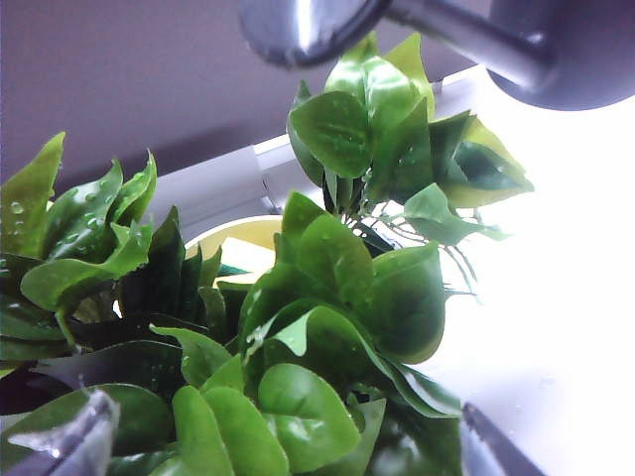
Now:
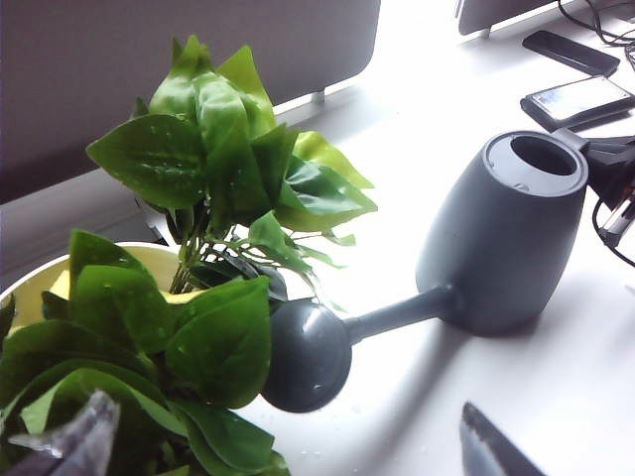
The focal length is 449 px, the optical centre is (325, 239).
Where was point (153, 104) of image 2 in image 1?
[328, 84]
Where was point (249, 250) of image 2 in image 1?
[400, 226]
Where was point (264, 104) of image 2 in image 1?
[424, 88]
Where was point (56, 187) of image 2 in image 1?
[196, 167]
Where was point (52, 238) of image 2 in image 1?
[190, 212]
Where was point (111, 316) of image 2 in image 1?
[324, 265]
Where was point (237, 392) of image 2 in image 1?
[414, 348]
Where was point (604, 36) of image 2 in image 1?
out of view
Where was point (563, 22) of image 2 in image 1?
out of view
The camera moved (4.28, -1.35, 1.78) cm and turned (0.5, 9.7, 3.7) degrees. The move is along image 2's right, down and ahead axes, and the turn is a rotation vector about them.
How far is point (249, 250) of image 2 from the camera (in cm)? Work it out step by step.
Same point in image 1: (400, 226)
Lens distortion: small
With the camera's turn undone = (400, 226) rotated by (-0.5, -9.7, -3.7) degrees = (322, 228)
Shift in x = 322 − 249 = 73 px
Pixels from centre = 322 − 325 = -3 px
Depth = (focal length × move right − pixels from centre × move ahead) / shift = (449 × 4.28 − (-3) × 1.78) / 73 = (1921.72 − (-5.34)) / 73 = 1927.06 / 73 = 26.4 cm
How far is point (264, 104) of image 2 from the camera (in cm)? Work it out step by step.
Same point in image 1: (424, 88)
Lens distortion: small
With the camera's turn undone = (424, 88) rotated by (-0.5, -9.7, -3.7) degrees = (337, 92)
Shift in x = 337 − 264 = 73 px
Pixels from centre = 337 − 325 = 12 px
Depth = (focal length × move right − pixels from centre × move ahead) / shift = (449 × 4.28 − 12 × 1.78) / 73 = (1921.72 − 21.36) / 73 = 1900.36 / 73 = 26.0 cm
